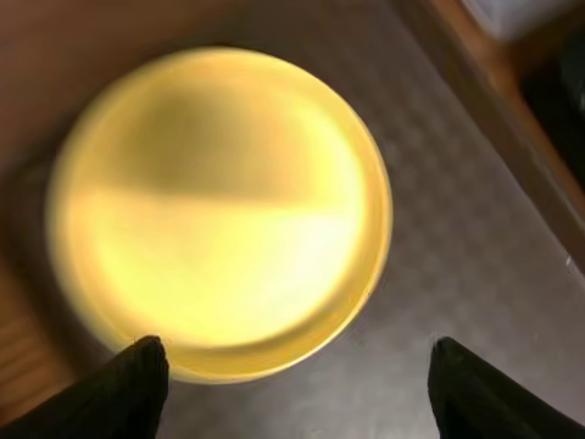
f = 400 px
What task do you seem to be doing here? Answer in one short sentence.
I seem to be reaching toward a round yellow dish, perhaps to pick it up or put something in it.
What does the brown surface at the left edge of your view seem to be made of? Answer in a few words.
Wood, or something wood-like
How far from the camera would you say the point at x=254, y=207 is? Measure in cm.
about 23.9 cm
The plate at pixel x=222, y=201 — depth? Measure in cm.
about 23.8 cm
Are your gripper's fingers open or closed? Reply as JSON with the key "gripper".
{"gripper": "open"}
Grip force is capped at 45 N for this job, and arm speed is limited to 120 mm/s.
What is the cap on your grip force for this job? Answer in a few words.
45 N
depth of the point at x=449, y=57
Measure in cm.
about 25.4 cm
